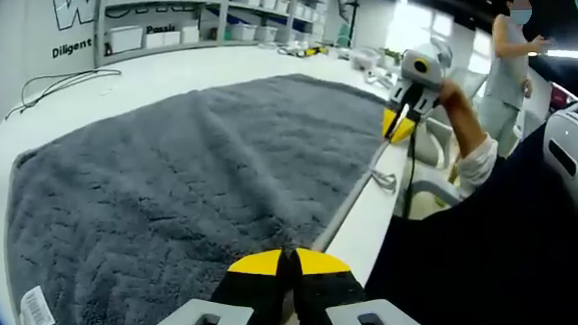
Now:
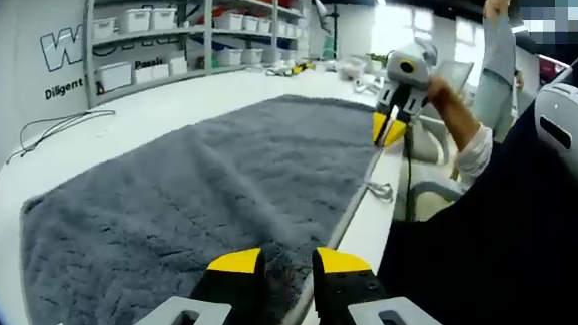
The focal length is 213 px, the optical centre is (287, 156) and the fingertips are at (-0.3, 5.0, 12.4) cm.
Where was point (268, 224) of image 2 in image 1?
[269, 197]
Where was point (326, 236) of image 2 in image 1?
[327, 218]
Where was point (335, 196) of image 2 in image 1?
[339, 179]
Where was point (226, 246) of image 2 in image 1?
[223, 217]
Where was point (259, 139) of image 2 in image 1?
[267, 112]
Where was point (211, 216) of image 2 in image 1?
[210, 183]
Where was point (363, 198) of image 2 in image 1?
[366, 185]
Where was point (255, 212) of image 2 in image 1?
[256, 183]
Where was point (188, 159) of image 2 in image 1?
[192, 124]
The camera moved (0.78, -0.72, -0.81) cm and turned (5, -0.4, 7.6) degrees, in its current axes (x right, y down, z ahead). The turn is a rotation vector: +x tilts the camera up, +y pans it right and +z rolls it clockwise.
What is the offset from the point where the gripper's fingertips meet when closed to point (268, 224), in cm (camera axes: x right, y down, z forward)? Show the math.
In image 1: (269, 197)
Lens distortion: small
Without the rotation = (269, 197) rotated by (-5, 0.4, -7.6) degrees = (277, 219)
Shift in x = 277 - 268 = 9 px, too small to triangulate
Depth ≈ 16.8 cm
Right of the camera ≈ -1.5 cm
Down from the camera ≈ 5.6 cm
From the fingertips = (right, down, depth) - fingertips = (-1.5, 5.6, 16.8) - (-0.3, 5.0, 12.4) = (-1.2, 0.6, 4.4) cm
Between the fingers? no
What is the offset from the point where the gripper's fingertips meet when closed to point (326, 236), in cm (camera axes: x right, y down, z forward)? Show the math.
In image 1: (327, 218)
Lens distortion: small
Without the rotation = (327, 218) rotated by (-5, 0.4, -7.6) degrees = (339, 233)
Shift in x = 339 - 326 = 13 px
Pixels from centre = 339 - 287 = 52 px
Depth = (focal length × move right - pixels from centre × move ahead) / shift = (213 × 0.78 - 52 × (-0.81)) / 13 = (166.14 - (-42.12)) / 13 = 208.26 / 13 = 16.0 cm
Right of the camera ≈ 3.1 cm
Down from the camera ≈ 6.4 cm
From the fingertips = (right, down, depth) - fingertips = (3.1, 6.4, 16.0) - (-0.3, 5.0, 12.4) = (3.4, 1.4, 3.6) cm
Between the fingers? no
